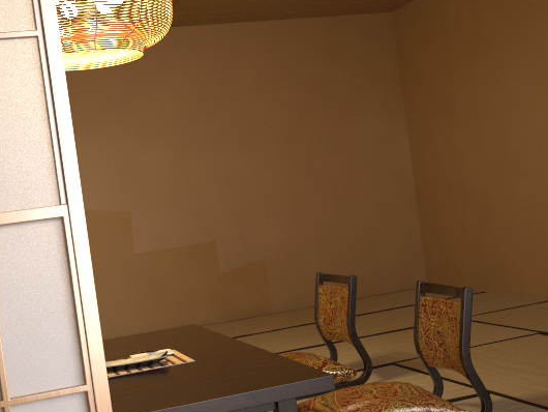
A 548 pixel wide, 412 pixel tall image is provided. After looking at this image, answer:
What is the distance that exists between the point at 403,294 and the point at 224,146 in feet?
6.58

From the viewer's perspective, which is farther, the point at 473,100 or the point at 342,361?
the point at 473,100

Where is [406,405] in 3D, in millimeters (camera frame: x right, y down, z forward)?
(494, 741, 3401)

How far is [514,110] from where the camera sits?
671 cm

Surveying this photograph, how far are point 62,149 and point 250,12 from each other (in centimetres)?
619

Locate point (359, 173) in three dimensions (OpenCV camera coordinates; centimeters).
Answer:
(76, -29, 815)

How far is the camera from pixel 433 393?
389cm

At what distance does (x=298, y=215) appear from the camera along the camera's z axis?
795 centimetres

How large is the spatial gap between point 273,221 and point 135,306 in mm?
1381

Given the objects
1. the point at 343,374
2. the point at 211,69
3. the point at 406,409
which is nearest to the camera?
the point at 406,409

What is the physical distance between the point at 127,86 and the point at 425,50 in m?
2.53

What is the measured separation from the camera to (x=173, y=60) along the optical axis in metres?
7.65

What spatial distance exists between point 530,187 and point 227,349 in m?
3.47

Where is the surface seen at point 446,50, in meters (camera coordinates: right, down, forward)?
(1.40, -1.27, 7.50)

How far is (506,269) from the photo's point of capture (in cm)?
707

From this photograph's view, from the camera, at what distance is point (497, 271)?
7189 millimetres

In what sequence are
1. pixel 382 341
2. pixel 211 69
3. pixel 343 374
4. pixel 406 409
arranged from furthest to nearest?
1. pixel 211 69
2. pixel 382 341
3. pixel 343 374
4. pixel 406 409

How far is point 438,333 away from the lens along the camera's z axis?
371 cm

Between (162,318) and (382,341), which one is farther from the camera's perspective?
(162,318)

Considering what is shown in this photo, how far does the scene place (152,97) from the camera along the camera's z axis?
758cm

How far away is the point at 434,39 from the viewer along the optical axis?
765 cm

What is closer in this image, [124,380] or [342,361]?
[124,380]

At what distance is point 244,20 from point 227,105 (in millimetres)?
728
